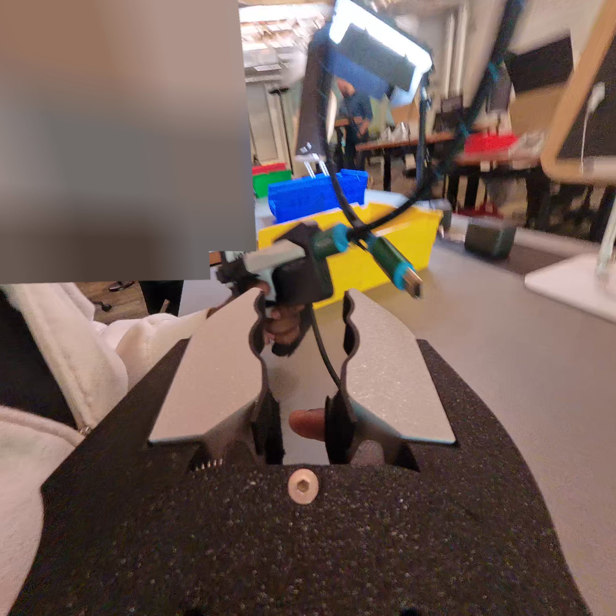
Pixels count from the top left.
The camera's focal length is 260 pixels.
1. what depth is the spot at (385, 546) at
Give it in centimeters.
4.3cm.
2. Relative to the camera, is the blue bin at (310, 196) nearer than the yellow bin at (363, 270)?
No.
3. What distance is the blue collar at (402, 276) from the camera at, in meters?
0.116m.
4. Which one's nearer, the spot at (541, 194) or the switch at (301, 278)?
The switch at (301, 278).
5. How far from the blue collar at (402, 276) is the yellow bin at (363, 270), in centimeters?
32.8cm.
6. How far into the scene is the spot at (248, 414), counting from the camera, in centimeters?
6.9cm.
